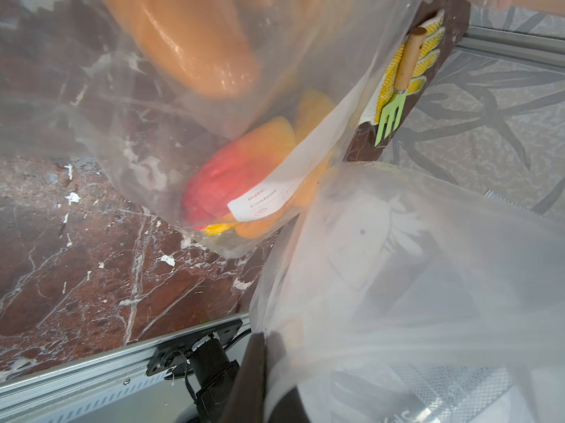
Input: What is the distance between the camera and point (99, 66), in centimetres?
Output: Approximately 15.2 cm
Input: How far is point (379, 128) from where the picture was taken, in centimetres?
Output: Approximately 46.4 cm
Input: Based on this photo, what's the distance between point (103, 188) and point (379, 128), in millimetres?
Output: Approximately 451 mm
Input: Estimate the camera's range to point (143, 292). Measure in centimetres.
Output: Approximately 29.3 cm
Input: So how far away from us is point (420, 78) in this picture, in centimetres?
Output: Approximately 46.5 cm
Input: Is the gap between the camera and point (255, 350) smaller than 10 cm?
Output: Yes
